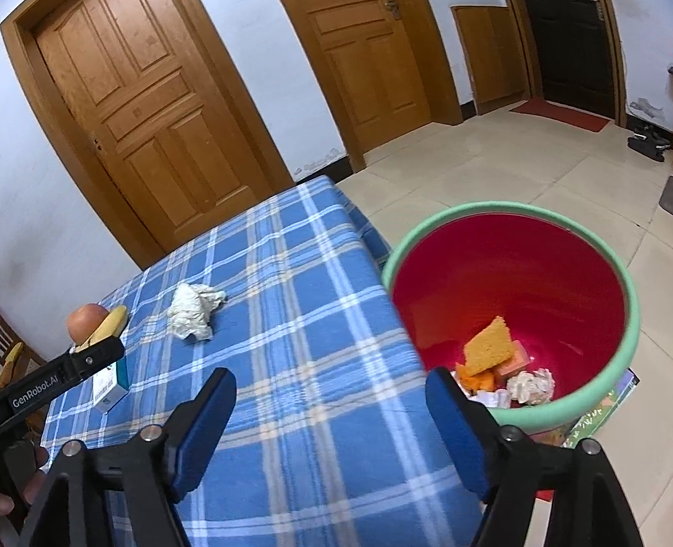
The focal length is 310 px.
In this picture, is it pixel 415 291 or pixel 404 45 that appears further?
pixel 404 45

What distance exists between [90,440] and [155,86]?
5.667 feet

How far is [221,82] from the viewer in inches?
53.87

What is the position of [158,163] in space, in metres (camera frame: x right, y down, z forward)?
(-1.009, -0.648, 1.465)

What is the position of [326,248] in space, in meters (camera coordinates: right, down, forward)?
(-0.011, -0.025, 0.311)

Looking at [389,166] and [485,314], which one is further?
[389,166]

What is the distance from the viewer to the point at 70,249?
119.6 cm

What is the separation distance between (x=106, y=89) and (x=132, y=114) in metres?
0.25

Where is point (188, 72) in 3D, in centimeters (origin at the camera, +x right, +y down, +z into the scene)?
(-79.1, -111.2, 126.3)

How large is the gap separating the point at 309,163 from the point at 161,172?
2.848 ft

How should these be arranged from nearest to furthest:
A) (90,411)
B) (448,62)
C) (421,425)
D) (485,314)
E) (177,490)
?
(177,490) < (421,425) < (90,411) < (485,314) < (448,62)

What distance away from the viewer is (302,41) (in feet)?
4.14

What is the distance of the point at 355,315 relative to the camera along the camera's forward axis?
0.23m

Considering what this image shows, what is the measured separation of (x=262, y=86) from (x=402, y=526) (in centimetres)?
166.1

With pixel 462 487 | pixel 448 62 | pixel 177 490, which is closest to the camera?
pixel 177 490

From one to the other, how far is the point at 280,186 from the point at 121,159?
96.9 cm

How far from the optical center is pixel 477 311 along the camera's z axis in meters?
0.41

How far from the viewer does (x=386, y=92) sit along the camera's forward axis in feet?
5.99

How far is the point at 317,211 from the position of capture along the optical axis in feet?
1.23

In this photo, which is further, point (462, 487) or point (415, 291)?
point (415, 291)

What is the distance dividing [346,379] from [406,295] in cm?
14.4

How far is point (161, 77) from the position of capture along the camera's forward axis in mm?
1211

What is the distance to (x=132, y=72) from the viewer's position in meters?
1.11
